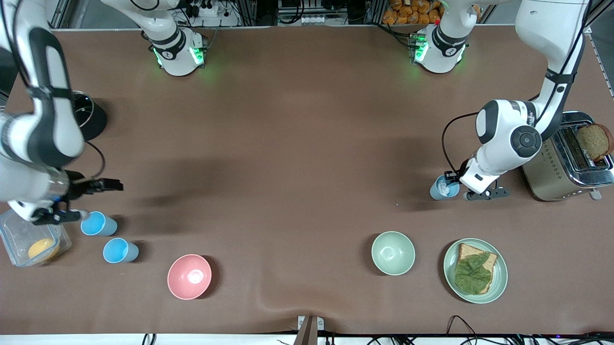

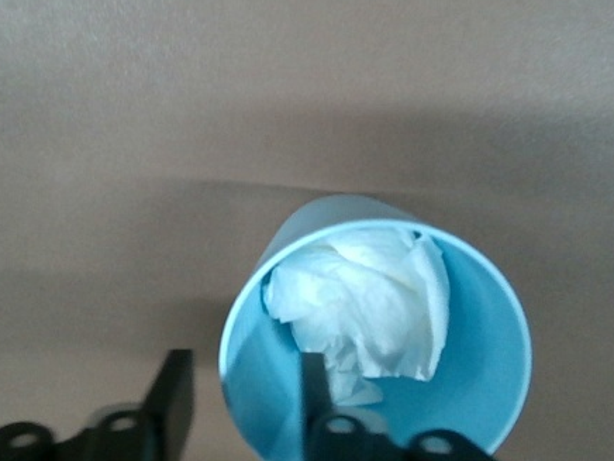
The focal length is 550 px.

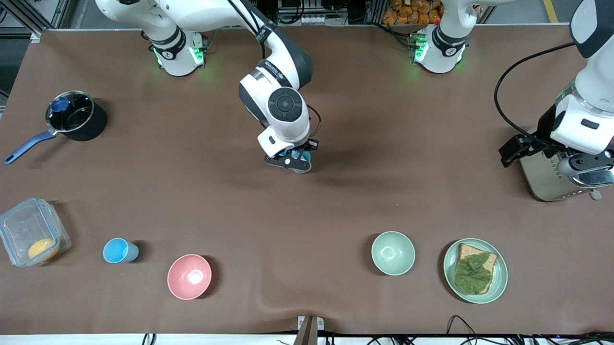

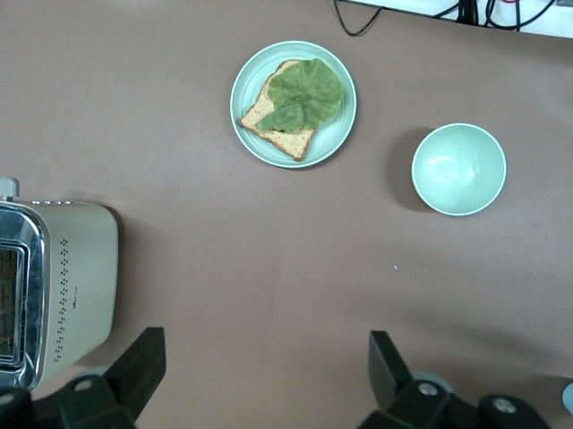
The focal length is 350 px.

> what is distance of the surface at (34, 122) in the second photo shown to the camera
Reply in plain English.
About 19 centimeters from the camera.
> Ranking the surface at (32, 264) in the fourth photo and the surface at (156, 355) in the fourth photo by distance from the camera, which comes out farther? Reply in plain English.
The surface at (32, 264) in the fourth photo, it's more distant.
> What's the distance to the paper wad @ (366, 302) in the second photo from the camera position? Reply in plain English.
The paper wad @ (366, 302) in the second photo sits about 18 centimeters away.
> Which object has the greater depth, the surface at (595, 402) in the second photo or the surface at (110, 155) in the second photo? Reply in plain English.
The surface at (595, 402) in the second photo, by depth.
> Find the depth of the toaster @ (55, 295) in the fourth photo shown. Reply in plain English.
44 centimeters from the camera.
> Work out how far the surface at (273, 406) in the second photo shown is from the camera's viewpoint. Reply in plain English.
That's 16 centimeters.
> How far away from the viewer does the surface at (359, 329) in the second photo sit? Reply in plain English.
Approximately 18 centimeters.
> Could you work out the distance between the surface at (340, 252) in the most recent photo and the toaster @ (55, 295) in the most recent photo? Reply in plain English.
Straight line: 41 centimeters.
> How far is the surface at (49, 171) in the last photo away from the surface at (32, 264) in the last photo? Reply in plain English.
It's about 24 centimeters.
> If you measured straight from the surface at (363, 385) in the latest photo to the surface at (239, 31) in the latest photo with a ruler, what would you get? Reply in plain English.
62 centimeters or so.
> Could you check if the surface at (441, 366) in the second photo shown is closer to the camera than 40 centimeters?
Yep
